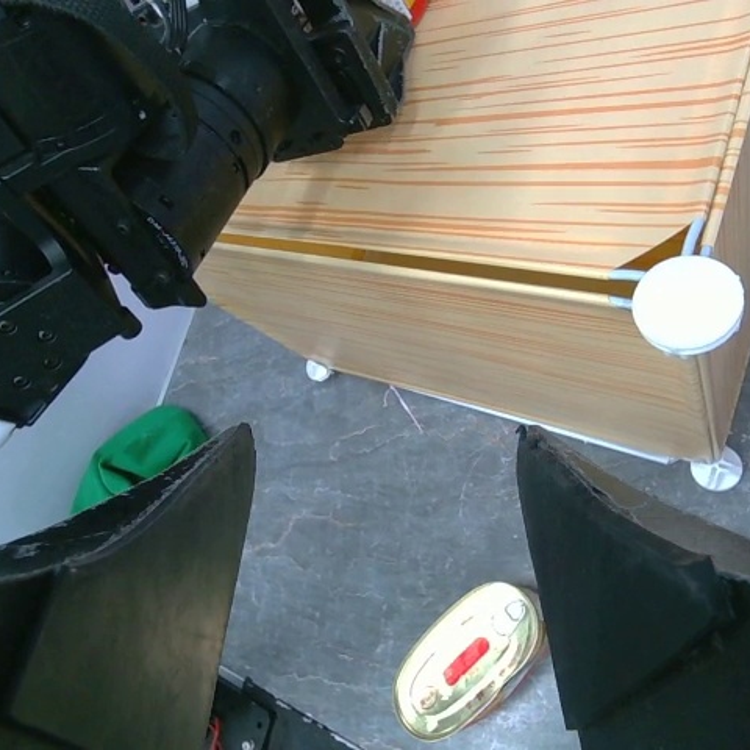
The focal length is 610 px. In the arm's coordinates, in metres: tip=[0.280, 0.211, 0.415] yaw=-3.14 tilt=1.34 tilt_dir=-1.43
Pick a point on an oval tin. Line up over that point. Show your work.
Oval tin: pixel (482, 647)
Going straight down, the gripper lands at: (649, 579)
Gap right in the image: about -0.127 m
Gap up in the image: about -0.048 m
Image right, in the arm's axes = (cos(yaw), sin(yaw)) = (cos(-3.14), sin(-3.14)) = (-1.000, -0.002)
Image up, in the arm's axes = (-sin(yaw), cos(yaw)) = (0.002, -1.000)
Move = gap right * image right + gap up * image up = -0.127 * (-1.000, -0.002) + (-0.048) * (0.002, -1.000) = (0.127, 0.048) m
Target = tip + move = (0.280, 0.211) + (0.127, 0.048) = (0.407, 0.259) m
Distance to move = sqrt(0.127^2 + 0.048^2) = 0.136 m
Already lined up (within 0.02 m)? 0.136 >= 0.02, so no
